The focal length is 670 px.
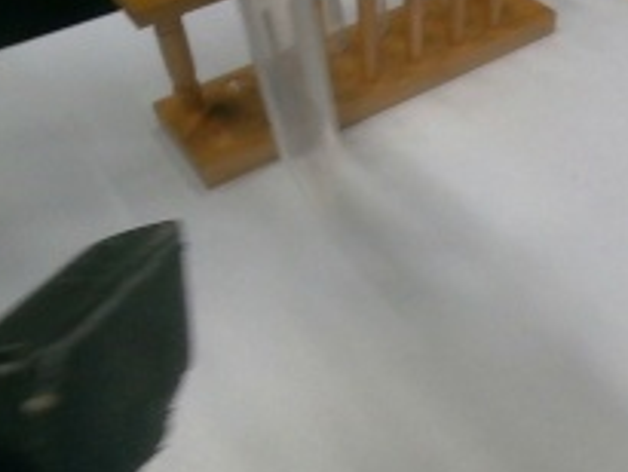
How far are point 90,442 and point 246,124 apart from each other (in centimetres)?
29.1

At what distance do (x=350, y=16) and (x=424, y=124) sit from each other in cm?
12.1

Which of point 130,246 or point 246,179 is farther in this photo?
point 246,179

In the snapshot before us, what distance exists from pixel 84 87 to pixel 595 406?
13.34 inches

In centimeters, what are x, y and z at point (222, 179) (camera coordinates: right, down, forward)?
(-4.5, -2.9, 34.1)

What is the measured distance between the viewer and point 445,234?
302 mm

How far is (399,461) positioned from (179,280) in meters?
0.17

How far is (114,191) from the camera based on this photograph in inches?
13.79

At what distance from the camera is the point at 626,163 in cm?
31.8

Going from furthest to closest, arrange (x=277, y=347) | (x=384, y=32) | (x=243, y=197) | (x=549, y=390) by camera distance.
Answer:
(x=384, y=32)
(x=243, y=197)
(x=277, y=347)
(x=549, y=390)

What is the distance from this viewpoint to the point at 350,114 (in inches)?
14.14

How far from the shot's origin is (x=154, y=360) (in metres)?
0.08

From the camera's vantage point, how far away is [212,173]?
337 mm

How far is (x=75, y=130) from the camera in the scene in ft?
1.28

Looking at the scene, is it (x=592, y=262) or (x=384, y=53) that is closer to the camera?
(x=592, y=262)

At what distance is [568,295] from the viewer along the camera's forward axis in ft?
0.89

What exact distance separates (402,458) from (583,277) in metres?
0.11

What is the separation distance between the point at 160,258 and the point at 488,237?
9.31 inches

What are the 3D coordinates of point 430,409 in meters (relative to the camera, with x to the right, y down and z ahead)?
(0.043, 0.064, 0.245)

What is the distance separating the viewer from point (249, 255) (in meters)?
0.31

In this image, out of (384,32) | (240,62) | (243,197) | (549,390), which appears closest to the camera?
(549,390)

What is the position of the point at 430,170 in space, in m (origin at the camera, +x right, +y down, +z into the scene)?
(0.059, -0.033, 0.332)

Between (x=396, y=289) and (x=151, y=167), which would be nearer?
(x=396, y=289)
